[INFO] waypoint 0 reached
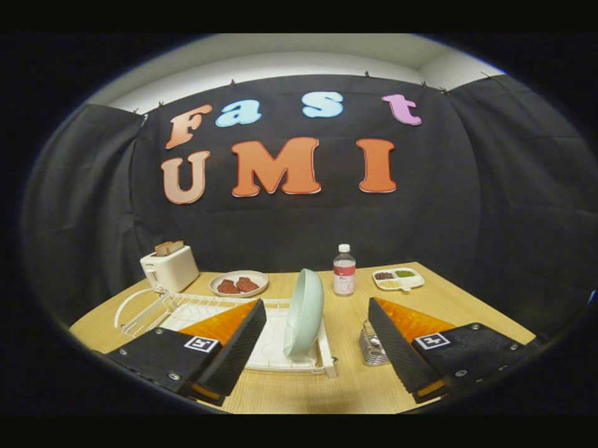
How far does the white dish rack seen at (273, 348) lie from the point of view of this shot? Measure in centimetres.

33.2 cm

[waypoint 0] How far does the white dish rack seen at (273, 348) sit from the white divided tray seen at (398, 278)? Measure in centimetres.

46.4 cm

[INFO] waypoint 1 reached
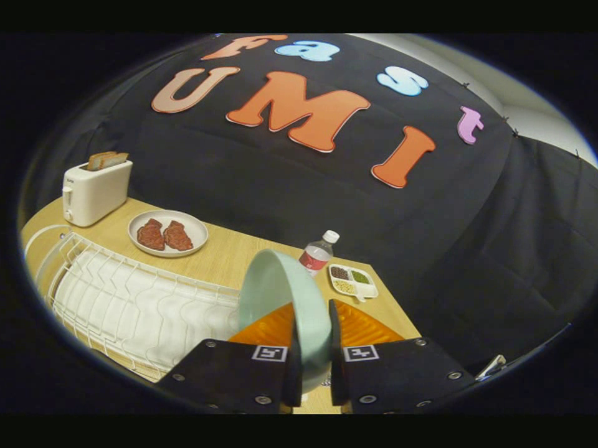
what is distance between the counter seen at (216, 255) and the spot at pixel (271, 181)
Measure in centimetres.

28.7 cm

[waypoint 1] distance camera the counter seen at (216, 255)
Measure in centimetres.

46.8 cm

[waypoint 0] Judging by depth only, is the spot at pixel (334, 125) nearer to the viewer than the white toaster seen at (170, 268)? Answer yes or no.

no

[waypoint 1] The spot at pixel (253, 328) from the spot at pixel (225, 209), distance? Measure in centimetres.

56.9 cm

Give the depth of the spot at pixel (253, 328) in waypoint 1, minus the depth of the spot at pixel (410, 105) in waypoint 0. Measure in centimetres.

-55.7 cm

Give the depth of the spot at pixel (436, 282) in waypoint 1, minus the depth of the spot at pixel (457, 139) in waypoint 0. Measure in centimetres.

15.1 cm

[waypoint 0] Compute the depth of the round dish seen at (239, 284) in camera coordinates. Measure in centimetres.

63.0 cm

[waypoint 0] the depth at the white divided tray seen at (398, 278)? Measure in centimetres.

58.9 cm

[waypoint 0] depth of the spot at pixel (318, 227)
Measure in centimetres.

75.7 cm

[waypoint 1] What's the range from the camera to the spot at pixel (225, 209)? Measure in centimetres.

61.5 cm

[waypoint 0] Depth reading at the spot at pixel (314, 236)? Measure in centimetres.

76.3 cm

